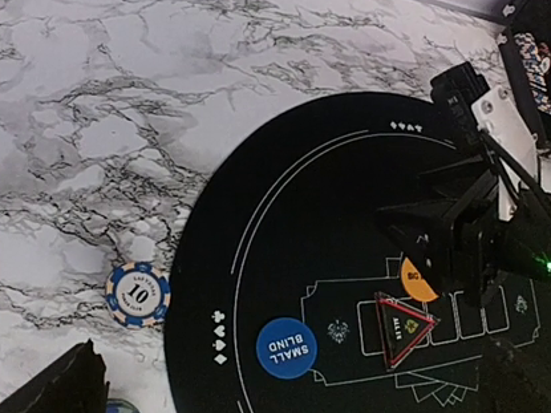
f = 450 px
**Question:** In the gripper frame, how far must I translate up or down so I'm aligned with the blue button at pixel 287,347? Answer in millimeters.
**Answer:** Down 191 mm.

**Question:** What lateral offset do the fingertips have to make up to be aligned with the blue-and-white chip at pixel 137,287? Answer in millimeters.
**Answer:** Left 93 mm.

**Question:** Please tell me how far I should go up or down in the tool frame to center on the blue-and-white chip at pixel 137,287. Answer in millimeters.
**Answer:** Down 102 mm.

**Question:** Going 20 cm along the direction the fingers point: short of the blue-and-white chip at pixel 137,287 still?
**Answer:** No.

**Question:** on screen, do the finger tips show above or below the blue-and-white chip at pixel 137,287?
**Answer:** Below.

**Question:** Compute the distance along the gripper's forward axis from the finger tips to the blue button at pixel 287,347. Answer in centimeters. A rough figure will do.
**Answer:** 16 cm.

